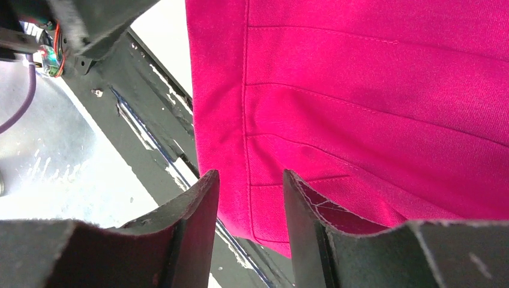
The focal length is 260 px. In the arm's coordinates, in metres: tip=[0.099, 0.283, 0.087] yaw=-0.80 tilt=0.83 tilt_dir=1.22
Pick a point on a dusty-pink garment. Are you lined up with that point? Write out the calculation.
Dusty-pink garment: at (350, 89)
Spot straight below the gripper: (281, 157)
Offset right in the image ≈ 0.047 m
Offset up in the image ≈ 0.049 m
Image right, in the arm's axes = (cos(yaw), sin(yaw)) = (cos(-0.80), sin(-0.80)) = (0.697, -0.717)
Image up, in the arm's axes = (-sin(yaw), cos(yaw)) = (0.717, 0.697)
Move = offset right × image right + offset up × image up = 0.047 × (0.697, -0.717) + 0.049 × (0.717, 0.697) = (0.068, 0.000) m
Target = tip + move = (0.099, 0.283) + (0.068, 0.000) = (0.167, 0.283) m
Length of the move = √(0.068² + 0.000²) = 0.068 m
Lined up (within 0.02 m)? 0.068 ≥ 0.02, so no
